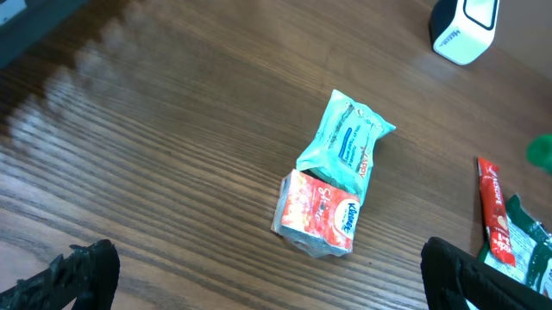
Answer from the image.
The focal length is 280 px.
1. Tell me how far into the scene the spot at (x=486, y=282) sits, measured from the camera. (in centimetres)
Approx. 6.5 centimetres.
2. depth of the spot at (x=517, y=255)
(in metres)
Approx. 0.339 metres.
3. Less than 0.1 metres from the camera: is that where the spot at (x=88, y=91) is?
No.
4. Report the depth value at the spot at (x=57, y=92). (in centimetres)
Approx. 22.7 centimetres.
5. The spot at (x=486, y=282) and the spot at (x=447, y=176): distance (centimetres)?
Approx. 35.7 centimetres.
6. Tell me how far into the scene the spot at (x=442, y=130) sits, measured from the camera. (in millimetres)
Approx. 411 millimetres.
